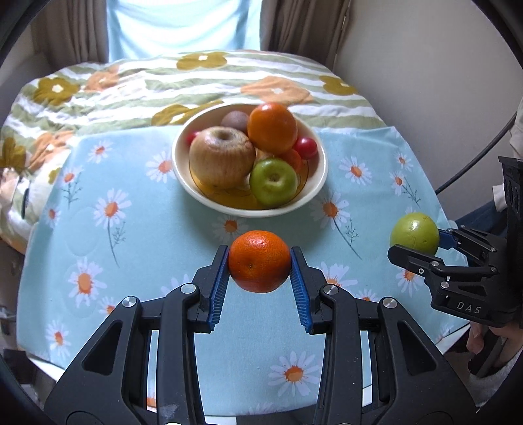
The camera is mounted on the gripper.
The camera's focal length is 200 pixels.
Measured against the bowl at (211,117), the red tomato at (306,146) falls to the right in the image.
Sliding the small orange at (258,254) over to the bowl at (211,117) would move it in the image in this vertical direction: up.
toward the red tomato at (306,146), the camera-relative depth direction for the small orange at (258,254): farther
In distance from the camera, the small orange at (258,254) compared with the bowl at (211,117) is closer.
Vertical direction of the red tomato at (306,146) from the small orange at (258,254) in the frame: up
